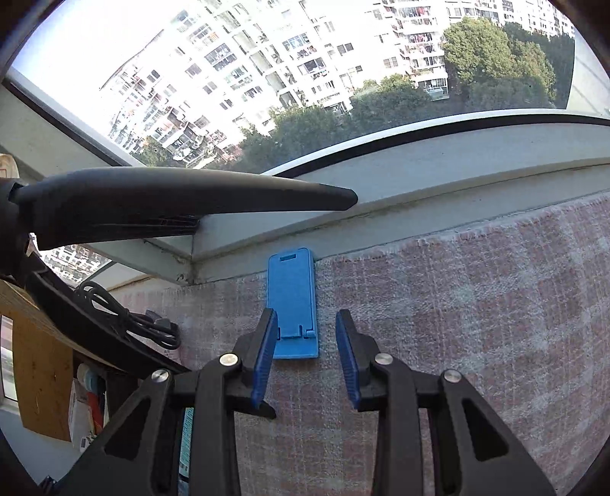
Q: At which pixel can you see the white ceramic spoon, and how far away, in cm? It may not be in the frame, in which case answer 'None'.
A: None
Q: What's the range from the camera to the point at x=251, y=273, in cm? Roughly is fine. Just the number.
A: 19
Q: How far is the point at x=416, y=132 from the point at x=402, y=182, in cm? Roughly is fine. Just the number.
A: 4
